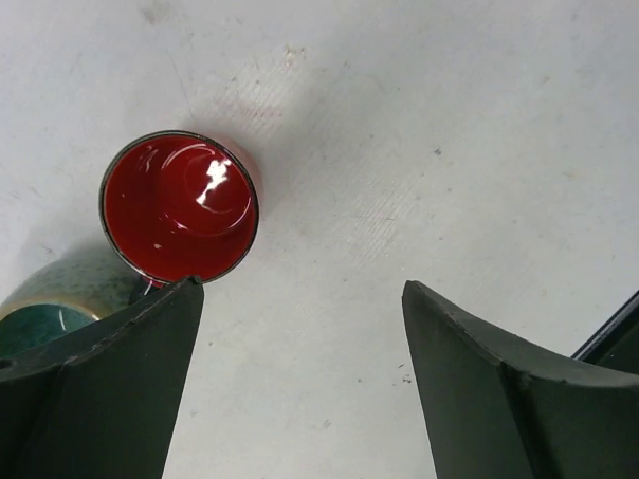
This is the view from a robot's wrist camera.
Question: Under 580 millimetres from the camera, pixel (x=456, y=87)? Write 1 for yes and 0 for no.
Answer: 1

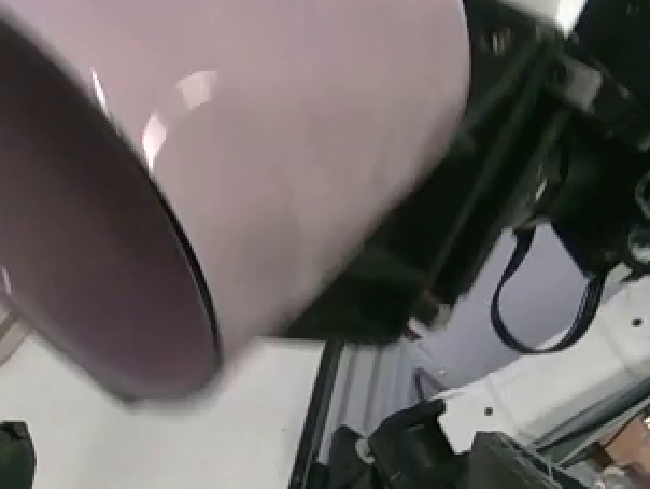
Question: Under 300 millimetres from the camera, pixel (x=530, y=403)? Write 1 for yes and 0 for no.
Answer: 0

